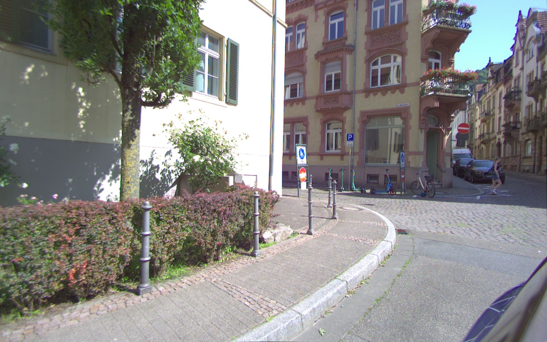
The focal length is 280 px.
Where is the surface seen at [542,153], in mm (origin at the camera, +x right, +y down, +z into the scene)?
(26600, -1369, 27615)

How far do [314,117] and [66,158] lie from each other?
1586cm

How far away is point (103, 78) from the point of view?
3.81 m

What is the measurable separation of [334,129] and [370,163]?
319 centimetres

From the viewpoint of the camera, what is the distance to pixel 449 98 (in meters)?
14.9

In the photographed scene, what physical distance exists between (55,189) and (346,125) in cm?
1574

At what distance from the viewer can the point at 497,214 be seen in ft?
27.4

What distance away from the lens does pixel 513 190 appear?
48.8 feet

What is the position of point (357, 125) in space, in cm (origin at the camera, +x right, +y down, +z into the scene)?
(543, -251, 1743)

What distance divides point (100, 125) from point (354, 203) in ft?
28.4

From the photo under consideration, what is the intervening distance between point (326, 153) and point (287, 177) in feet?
11.2

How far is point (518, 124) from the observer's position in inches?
1324

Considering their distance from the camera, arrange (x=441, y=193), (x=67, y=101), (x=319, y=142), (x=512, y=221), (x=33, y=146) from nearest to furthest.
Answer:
(x=33, y=146)
(x=67, y=101)
(x=512, y=221)
(x=441, y=193)
(x=319, y=142)

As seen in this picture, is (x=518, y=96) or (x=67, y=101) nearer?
(x=67, y=101)

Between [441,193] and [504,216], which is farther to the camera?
[441,193]

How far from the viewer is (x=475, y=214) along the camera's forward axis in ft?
27.5

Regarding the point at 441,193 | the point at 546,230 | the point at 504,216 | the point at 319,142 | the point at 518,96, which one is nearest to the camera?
the point at 546,230

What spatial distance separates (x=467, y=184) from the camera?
17.6 m

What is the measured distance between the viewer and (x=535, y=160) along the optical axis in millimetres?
28650

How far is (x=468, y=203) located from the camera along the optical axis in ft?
34.4

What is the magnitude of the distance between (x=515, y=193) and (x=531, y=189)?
2326 millimetres

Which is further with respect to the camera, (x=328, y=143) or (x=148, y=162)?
(x=328, y=143)

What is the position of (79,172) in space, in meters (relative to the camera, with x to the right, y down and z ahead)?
(-3.60, 0.08, 5.34)
